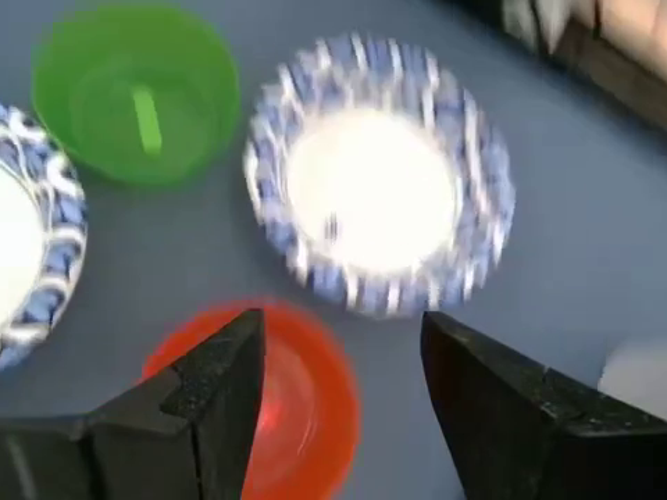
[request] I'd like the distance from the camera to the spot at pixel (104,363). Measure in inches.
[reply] 10.4 in
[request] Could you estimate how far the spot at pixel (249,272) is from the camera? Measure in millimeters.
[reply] 319 mm
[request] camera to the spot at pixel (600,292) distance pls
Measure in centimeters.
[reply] 43.9 cm
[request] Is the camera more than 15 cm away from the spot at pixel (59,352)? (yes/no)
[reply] yes
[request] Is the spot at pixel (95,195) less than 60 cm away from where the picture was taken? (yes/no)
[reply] yes
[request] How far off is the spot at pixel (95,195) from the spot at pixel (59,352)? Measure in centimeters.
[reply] 10.7 cm
